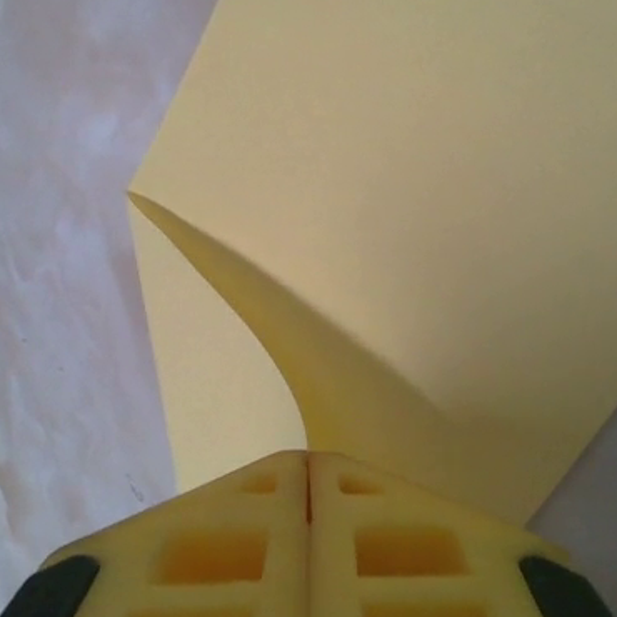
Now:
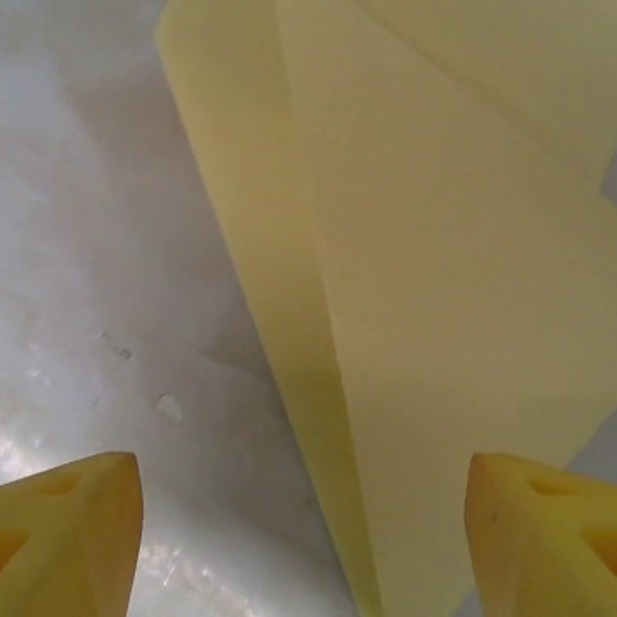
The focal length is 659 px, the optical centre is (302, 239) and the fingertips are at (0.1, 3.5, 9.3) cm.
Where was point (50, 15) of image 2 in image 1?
[102, 188]
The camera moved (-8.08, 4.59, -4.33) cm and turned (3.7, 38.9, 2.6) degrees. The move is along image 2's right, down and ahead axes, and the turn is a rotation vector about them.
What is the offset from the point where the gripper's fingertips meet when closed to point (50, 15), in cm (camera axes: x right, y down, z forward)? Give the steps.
In image 1: (102, 188)
Lens distortion: small
With the camera's turn undone = (102, 188) rotated by (-3.7, -38.9, -2.6) degrees = (-668, 243)
Parallax in x = -668 - 50 = -718 px
Pixels from centre = -668 - 302 = -970 px
Depth = (focal length · move right - pixels from centre · move ahead) / parallax = (659 · (-8.08) - (-970) · (-4.33)) / (-718) = (-5324.72 - 4200.1) / (-718) = -9524.82 / (-718) = 13.3 cm
Right of the camera = (x - centre x) · depth / focal length = (50 - 302) · 13.3 / 659 = -5.1 cm
Down from the camera = (y - centre y) · depth / focal length = (15 - 239) · 13.3 / 659 = -4.5 cm
Offset = (right, down, depth) - fingertips = (-5.1, -4.5, 13.3) - (0.1, 3.5, 9.3) = (-5.2, -8.0, 4.0) cm
Is that point where the fingertips would close? no
